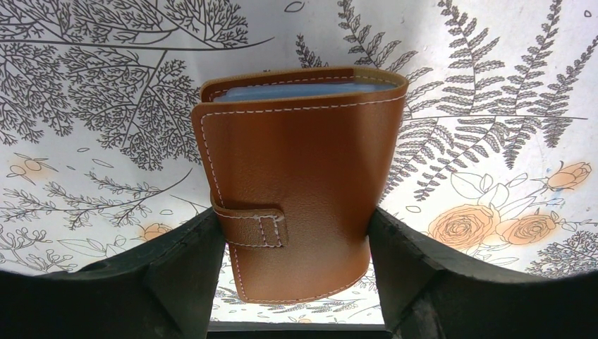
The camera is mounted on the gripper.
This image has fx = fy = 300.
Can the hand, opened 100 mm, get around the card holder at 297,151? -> Yes
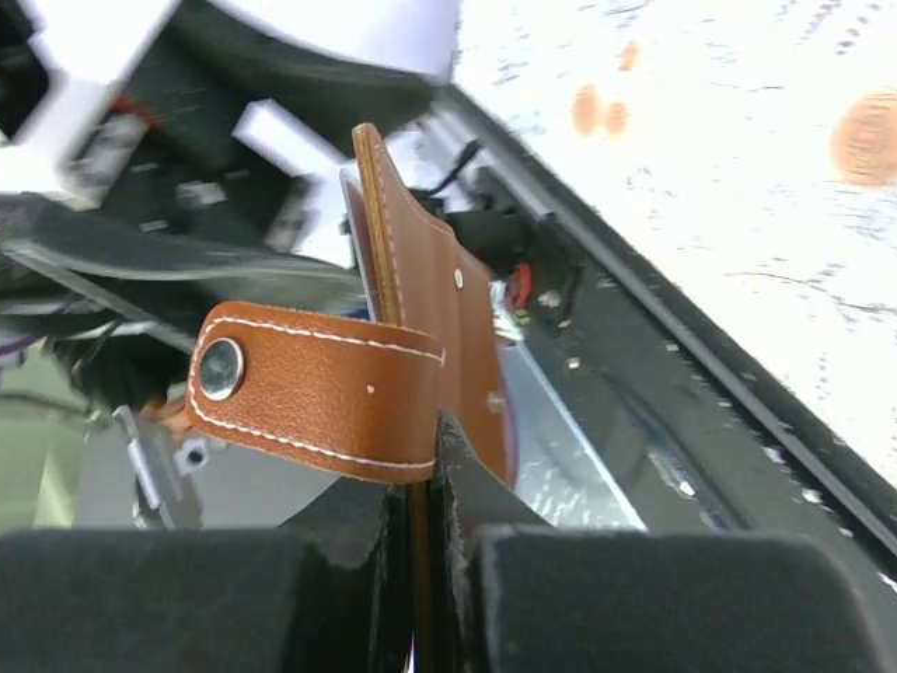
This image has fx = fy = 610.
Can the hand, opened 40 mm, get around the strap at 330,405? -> Yes
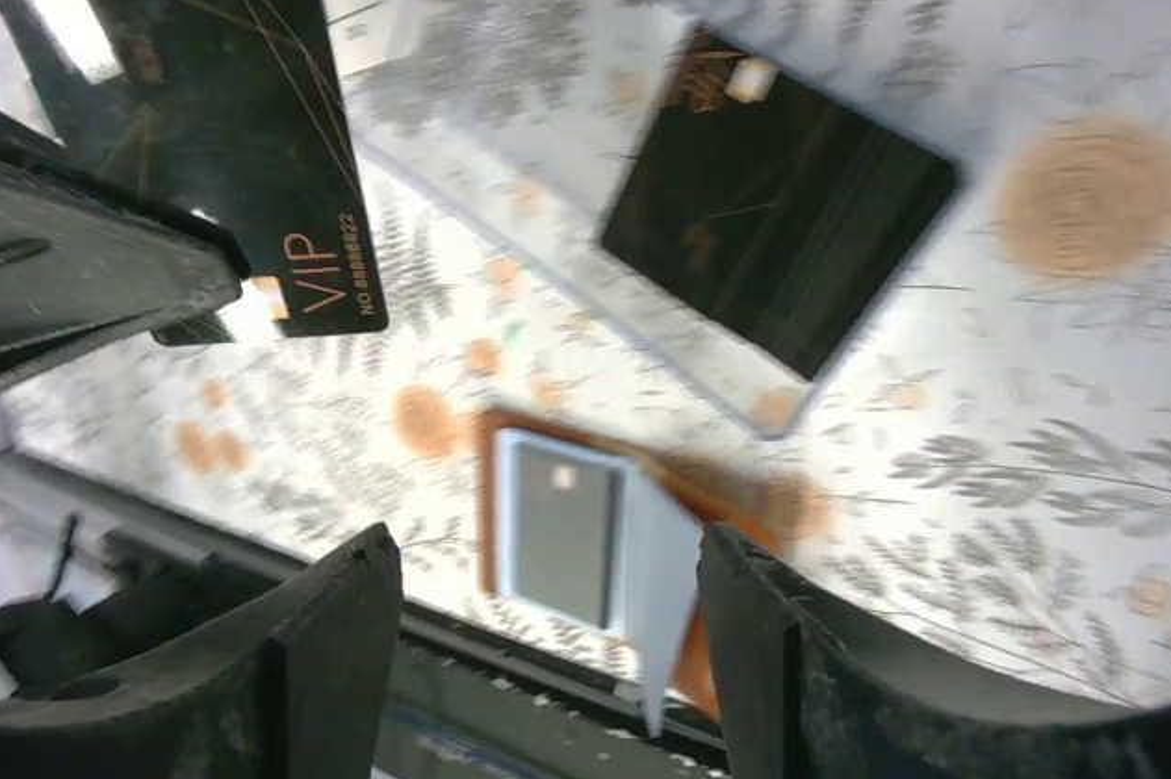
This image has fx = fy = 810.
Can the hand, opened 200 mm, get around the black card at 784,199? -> Yes
